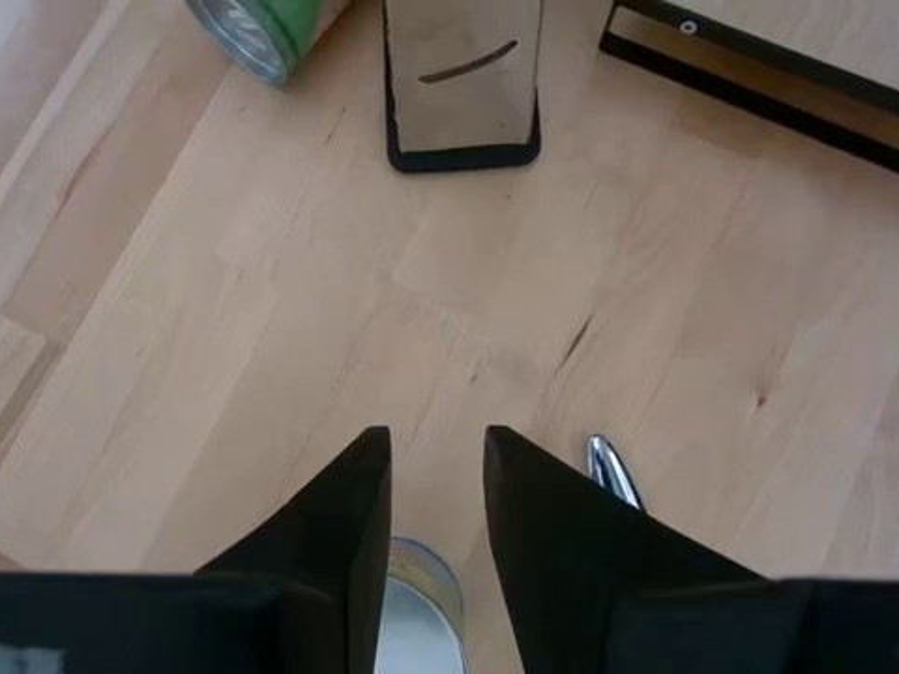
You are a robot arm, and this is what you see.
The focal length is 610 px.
Input: Distance of the can at column 266, row 30 from the gripper fingertips? Give it in inches. Reply in plain English.
Output: 9.9in in a straight line.
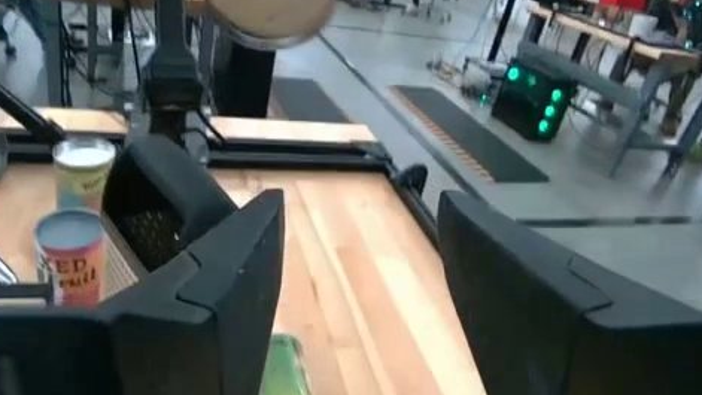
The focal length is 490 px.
Input: Distance of the can at column 69, row 230 from the gripper fingertips? Give it in inches. Reply in plain English.
Output: 17.0in in a straight line.
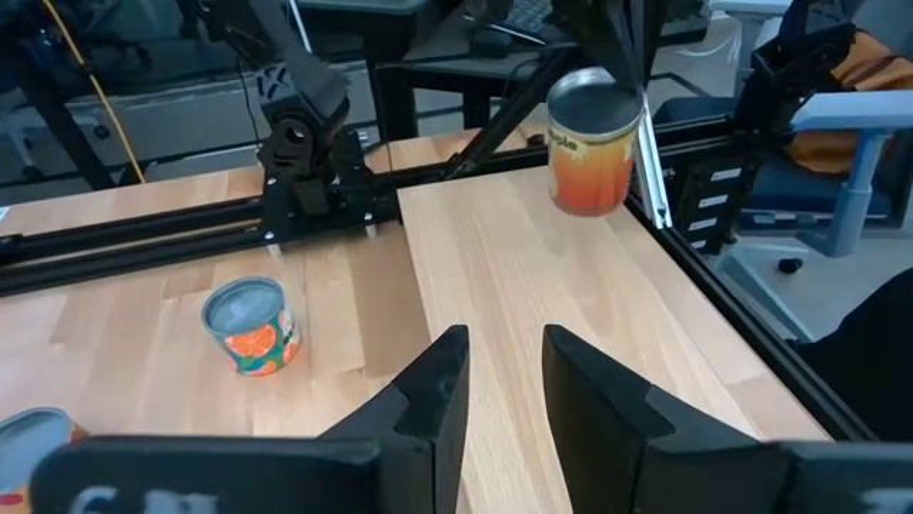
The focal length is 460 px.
Input: Distance of the can at column 248, row 321 from the gripper fingertips? Give it in inches. Reply in plain English.
Output: 12.4in in a straight line.
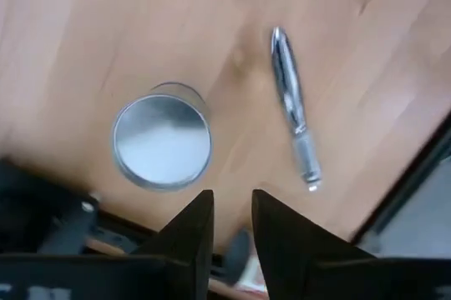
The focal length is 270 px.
Input: Distance of the can from the gripper fingertips? Give it in inches. Reply in plain English.
Output: 3.4in in a straight line.
